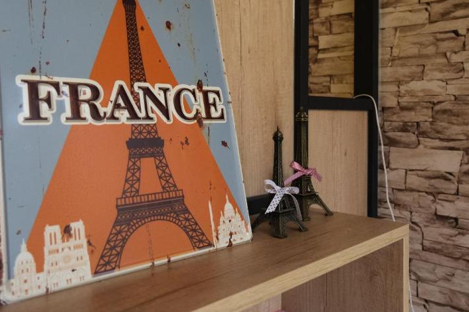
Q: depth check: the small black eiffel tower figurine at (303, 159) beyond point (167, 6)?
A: yes
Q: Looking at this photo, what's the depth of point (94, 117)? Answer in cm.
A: 42.3 centimeters
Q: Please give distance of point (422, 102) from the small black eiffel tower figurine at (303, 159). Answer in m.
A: 0.337 meters
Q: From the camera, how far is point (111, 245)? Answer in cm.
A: 40.9 centimeters
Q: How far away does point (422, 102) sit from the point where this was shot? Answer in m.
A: 0.848 meters
